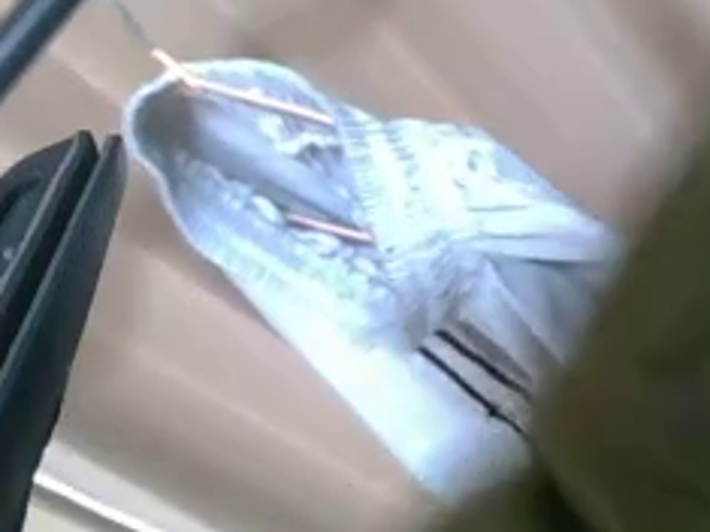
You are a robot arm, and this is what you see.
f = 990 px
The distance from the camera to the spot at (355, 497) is 91.6 centimeters.
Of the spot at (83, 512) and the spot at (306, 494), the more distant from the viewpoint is the spot at (306, 494).
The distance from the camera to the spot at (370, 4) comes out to 73.5 centimeters.
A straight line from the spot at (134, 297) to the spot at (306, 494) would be 26.1 centimeters long.
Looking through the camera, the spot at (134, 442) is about 77.4 centimeters away.
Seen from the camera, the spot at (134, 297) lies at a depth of 73.7 centimeters.
